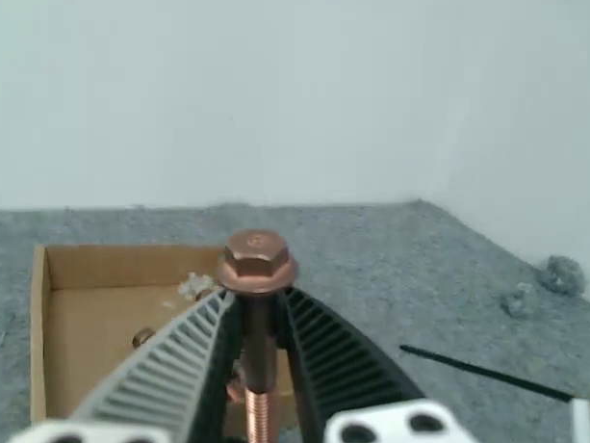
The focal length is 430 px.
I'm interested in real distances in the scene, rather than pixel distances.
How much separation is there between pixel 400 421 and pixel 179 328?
53mm

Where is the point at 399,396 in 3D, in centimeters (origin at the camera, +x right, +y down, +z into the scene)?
(1.9, 3.2, 8.1)

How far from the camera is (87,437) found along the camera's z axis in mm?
68

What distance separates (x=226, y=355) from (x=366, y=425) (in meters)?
0.041

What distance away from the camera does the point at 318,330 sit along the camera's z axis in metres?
0.100

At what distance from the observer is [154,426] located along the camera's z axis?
2.95 inches

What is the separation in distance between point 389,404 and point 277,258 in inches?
1.83

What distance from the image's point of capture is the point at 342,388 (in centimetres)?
8.4

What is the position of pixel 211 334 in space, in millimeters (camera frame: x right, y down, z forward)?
(-19, 26, 99)

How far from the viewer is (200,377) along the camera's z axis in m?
0.085

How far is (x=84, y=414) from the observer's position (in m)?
0.076

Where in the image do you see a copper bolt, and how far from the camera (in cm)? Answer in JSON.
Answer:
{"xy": [258, 346], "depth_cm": 12.6}

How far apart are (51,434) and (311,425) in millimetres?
44

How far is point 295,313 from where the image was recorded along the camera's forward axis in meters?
0.107

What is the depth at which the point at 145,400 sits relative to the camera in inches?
3.14
